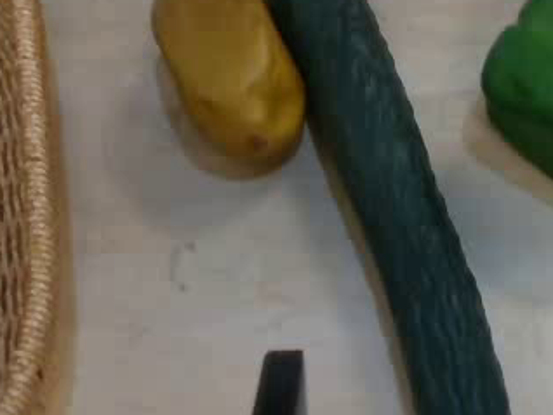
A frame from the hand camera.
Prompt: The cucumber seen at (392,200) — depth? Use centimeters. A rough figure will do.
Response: 40 centimeters

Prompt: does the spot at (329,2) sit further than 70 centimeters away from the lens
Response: no

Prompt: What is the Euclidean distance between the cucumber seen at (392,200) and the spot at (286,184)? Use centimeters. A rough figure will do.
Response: 7 centimeters

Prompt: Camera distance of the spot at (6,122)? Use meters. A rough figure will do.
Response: 0.48 meters

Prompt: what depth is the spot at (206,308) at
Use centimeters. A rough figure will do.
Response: 43 centimeters

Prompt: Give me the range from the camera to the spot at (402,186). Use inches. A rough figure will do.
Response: 16 inches

